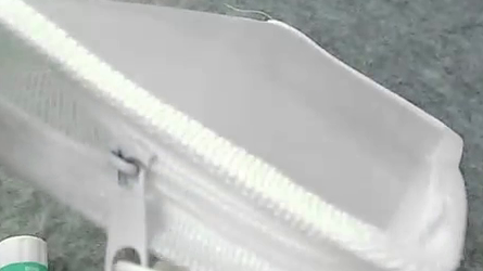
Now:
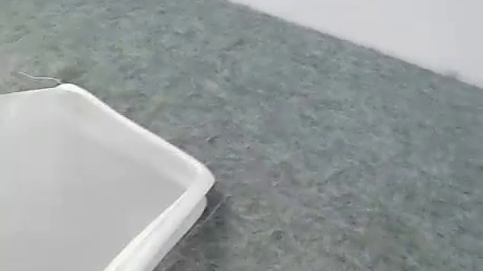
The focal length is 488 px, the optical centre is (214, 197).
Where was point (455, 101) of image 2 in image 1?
out of view
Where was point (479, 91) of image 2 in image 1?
out of view
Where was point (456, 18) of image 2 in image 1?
out of view
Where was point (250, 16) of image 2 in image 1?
out of view
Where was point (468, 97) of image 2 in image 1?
out of view
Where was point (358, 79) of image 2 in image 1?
out of view
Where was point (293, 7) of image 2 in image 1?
out of view
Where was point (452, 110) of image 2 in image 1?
out of view
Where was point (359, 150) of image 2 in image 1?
out of view
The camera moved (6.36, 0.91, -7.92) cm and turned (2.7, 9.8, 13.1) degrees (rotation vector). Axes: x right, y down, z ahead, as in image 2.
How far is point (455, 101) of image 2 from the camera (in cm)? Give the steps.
Same point in image 1: out of view, so can't triangulate
Estimated depth ~ 43.0 cm
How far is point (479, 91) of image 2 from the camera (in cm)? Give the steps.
Same point in image 1: out of view, so can't triangulate
Estimated depth ~ 43.9 cm
